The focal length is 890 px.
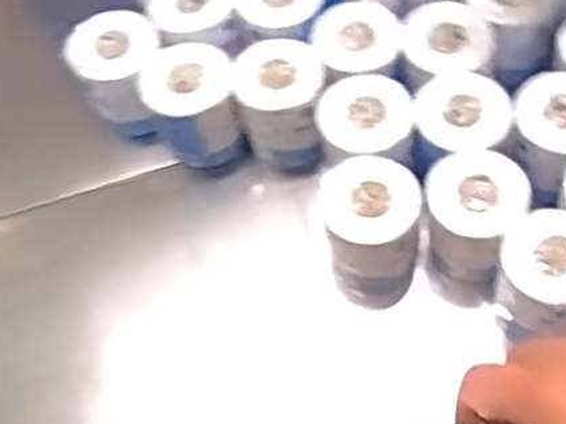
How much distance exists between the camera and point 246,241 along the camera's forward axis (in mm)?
1145

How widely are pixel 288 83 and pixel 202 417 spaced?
19.39 inches

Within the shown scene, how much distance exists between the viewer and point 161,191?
1135mm

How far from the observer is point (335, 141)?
0.924m

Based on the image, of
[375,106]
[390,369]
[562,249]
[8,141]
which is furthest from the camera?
[8,141]

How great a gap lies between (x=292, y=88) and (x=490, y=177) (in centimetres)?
23.6

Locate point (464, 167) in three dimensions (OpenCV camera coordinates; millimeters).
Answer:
(180, -44, 868)

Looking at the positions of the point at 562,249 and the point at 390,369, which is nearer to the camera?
the point at 562,249

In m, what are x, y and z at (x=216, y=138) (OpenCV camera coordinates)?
(-0.074, -0.083, 1.018)

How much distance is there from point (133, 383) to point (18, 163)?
1.258ft

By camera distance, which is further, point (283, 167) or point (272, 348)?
point (272, 348)

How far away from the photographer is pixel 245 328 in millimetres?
1179

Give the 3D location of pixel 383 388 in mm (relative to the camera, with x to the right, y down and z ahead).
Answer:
(133, 234, 1165)

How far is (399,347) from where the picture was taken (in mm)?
1145

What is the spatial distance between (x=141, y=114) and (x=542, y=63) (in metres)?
0.457

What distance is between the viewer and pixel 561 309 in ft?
2.657

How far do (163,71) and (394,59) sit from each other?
0.249 m

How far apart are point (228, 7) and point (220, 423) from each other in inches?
21.44

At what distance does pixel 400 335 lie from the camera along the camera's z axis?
3.734 ft

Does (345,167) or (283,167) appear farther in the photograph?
(283,167)

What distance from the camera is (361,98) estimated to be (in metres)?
0.936

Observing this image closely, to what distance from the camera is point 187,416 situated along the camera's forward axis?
1.197 meters

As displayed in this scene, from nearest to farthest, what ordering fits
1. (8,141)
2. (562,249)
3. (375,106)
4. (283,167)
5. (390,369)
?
(562,249), (375,106), (283,167), (390,369), (8,141)
